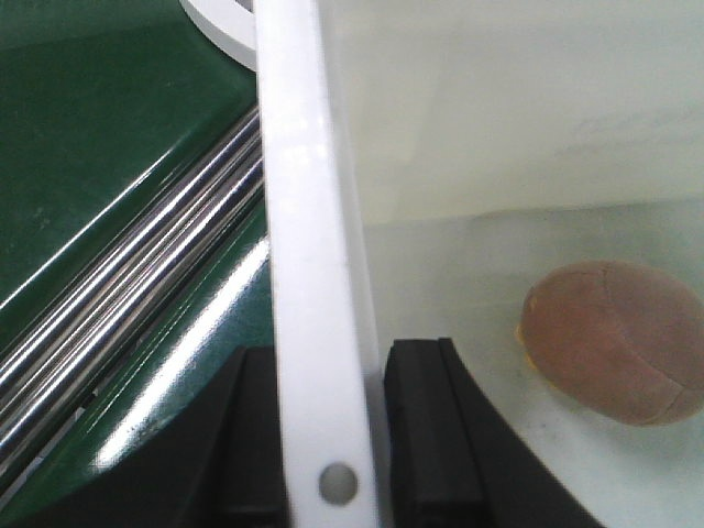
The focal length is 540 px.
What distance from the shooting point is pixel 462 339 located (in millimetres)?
318

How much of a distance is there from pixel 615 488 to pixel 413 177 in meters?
0.19

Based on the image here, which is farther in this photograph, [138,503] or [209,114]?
[209,114]

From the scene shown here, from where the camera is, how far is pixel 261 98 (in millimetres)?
112

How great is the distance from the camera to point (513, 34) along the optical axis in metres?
0.20

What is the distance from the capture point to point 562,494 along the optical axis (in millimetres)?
69

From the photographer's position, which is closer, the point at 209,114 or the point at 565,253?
the point at 565,253

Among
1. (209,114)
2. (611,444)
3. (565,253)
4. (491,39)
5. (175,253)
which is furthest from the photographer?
(209,114)

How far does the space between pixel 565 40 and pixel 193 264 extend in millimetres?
360

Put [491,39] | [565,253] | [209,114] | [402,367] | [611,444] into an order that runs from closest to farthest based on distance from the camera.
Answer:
[402,367] → [491,39] → [611,444] → [565,253] → [209,114]

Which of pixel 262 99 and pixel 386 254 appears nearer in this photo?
pixel 262 99

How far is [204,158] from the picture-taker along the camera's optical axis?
54.5 centimetres

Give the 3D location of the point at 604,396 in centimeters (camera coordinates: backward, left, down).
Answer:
(-25.3, -12.2, 7.2)

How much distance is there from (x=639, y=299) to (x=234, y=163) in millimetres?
393

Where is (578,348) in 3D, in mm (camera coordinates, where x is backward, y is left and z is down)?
(-258, -112, 50)

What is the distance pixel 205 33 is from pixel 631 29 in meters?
0.51

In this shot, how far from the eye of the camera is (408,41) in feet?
0.64

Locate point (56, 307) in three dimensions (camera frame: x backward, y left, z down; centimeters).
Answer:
(-45.3, 23.1, 5.5)

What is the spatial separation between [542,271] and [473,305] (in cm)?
5.2

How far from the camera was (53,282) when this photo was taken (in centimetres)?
47.3

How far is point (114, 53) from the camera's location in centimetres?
60.9

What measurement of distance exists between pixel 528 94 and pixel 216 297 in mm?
312

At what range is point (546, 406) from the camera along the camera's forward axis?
303 mm
